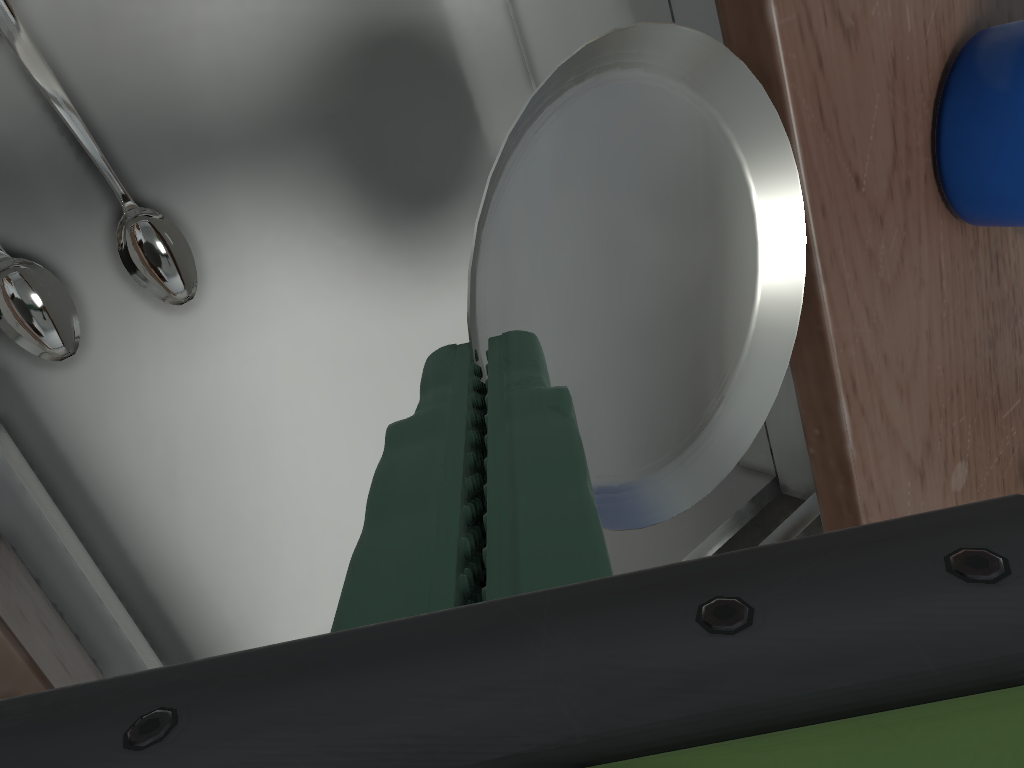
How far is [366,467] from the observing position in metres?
0.438

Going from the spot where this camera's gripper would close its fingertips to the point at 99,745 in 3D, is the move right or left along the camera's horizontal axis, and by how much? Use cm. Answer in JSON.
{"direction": "left", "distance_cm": 3.1}

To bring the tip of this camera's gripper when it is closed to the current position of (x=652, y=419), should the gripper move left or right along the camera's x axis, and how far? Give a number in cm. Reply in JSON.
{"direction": "right", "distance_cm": 4.6}

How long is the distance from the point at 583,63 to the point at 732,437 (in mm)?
122

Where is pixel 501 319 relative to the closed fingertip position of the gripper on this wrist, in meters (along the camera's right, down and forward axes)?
(0.002, -0.016, 0.007)

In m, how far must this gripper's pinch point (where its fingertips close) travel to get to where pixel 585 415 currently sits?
0.040

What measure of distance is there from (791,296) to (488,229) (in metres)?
0.117

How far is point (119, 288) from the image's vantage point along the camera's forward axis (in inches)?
13.91

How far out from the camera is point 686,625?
0.219ft

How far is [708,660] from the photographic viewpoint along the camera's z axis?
0.206 feet

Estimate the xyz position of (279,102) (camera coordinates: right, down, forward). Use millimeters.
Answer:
(-110, -134, 381)

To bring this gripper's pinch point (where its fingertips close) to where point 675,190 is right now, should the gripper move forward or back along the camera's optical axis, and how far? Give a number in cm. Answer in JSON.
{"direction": "forward", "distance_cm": 3.9}

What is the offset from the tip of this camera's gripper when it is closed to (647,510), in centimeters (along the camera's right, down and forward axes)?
(4.3, 3.5, 4.2)

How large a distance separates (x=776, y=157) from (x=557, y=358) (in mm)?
96

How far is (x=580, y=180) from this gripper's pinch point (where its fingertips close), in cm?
5.8

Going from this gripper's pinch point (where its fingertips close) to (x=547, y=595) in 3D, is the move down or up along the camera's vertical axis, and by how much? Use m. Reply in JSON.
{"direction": "down", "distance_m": 0.019}

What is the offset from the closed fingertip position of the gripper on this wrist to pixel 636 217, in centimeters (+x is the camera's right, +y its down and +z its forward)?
(3.8, -4.5, 3.1)

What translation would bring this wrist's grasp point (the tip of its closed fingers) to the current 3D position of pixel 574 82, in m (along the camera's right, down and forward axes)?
(0.020, -0.073, 0.008)

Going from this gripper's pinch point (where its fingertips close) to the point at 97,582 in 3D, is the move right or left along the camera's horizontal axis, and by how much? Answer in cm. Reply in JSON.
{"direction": "left", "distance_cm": 14.9}

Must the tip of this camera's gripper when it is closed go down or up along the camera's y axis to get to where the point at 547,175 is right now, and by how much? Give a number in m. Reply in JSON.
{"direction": "up", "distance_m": 0.051}
